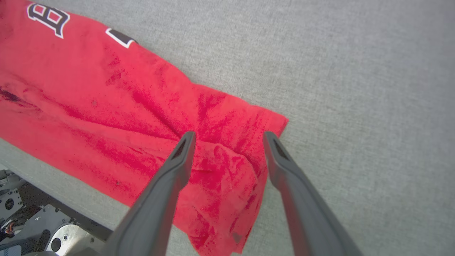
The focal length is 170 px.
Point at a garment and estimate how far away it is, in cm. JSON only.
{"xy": [107, 107], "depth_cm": 15.2}
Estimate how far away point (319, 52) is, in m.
0.157
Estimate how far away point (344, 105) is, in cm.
14.6
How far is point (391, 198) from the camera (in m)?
0.131
